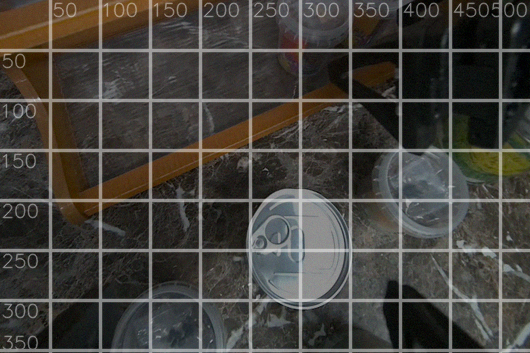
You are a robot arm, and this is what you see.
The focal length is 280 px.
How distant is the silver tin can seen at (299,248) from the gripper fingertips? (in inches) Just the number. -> 4.3
